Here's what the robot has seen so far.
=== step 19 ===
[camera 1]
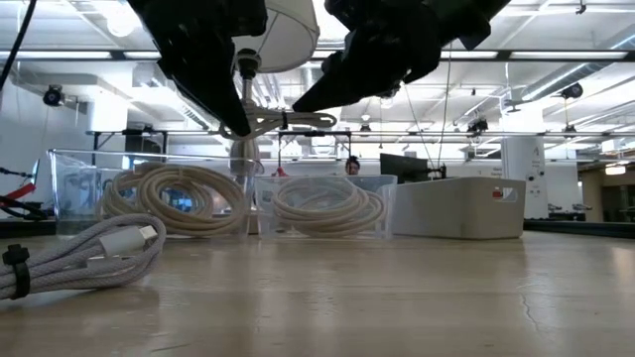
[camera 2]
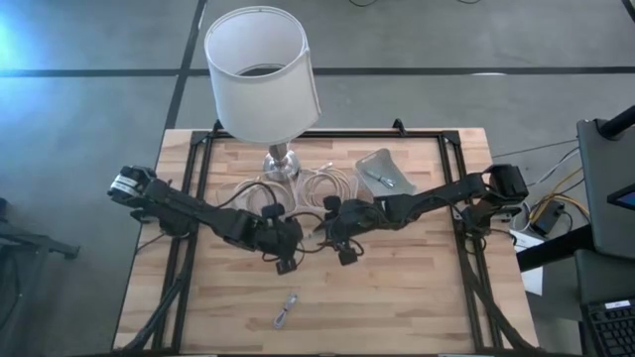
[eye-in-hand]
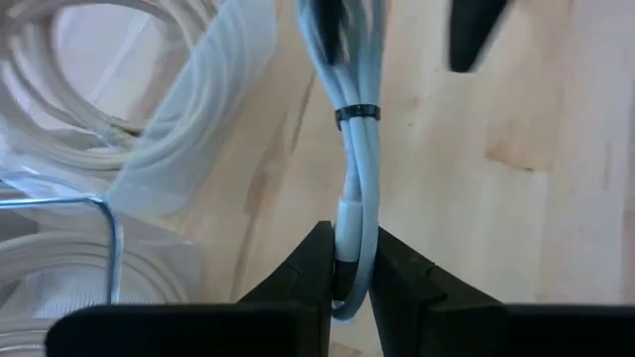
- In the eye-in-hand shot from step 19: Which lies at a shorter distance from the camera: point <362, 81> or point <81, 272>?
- Point <362, 81>
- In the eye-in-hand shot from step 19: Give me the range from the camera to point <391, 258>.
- 79 millimetres
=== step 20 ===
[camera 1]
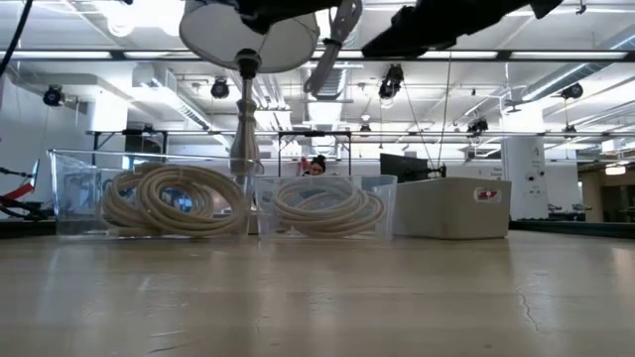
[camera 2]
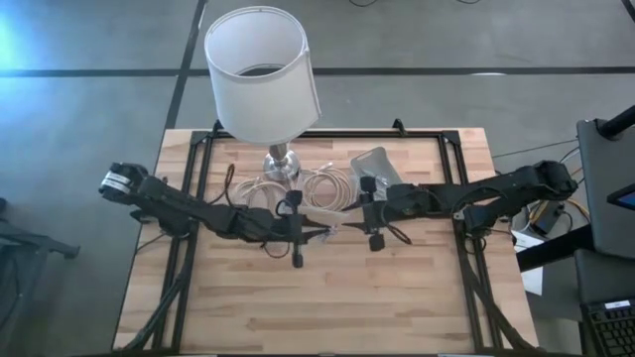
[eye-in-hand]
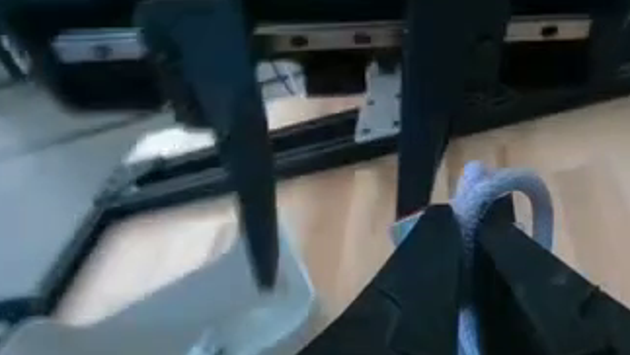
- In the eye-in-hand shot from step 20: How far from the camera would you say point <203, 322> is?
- 493 millimetres
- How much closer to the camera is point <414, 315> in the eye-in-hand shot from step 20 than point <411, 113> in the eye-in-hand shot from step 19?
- 168 millimetres
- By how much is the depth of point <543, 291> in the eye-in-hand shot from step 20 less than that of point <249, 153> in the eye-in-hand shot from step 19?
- 168 millimetres
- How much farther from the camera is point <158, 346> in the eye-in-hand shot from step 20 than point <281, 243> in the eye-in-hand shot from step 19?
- 269 millimetres
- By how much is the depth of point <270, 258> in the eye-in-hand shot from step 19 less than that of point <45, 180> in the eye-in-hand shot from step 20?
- 2805 millimetres
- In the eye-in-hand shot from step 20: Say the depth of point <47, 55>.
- 201 millimetres
